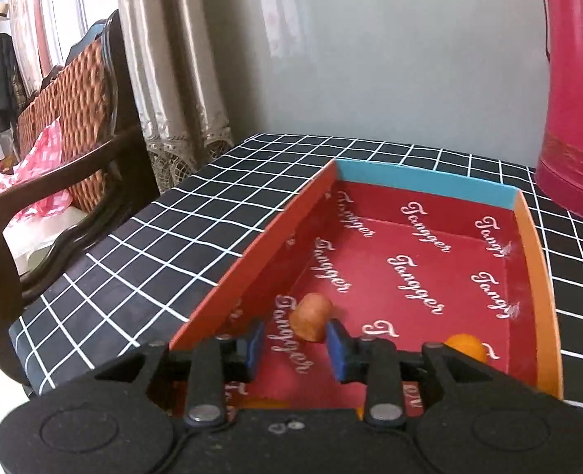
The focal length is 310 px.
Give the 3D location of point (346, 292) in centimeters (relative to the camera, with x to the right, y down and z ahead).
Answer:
(3.8, 3.8, 20.8)

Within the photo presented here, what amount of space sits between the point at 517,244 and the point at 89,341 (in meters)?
0.336

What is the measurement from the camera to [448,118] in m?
0.398

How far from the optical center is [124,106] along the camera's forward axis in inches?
22.91

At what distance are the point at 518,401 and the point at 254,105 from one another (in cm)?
62.1

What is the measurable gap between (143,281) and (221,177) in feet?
0.682

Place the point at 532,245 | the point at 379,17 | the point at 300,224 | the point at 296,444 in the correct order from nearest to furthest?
the point at 296,444
the point at 532,245
the point at 300,224
the point at 379,17

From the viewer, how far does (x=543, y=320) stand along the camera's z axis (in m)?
0.108

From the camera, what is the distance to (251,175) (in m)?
0.401

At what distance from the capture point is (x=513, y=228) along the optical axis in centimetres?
19.4

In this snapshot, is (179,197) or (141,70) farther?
(141,70)

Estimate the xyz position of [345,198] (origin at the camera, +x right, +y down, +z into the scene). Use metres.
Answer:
(0.049, -0.035, 0.275)

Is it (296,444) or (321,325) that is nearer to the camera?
(296,444)

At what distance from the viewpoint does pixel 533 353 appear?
10.7 cm

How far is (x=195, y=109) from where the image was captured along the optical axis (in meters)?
0.532

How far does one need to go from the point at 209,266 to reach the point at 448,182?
21.1 cm

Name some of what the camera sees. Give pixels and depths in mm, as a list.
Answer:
- bench (127, 159): 602 mm
- red box (423, 269): 214 mm
- small orange chunk (310, 316): 173 mm

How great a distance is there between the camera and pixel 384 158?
39.9cm
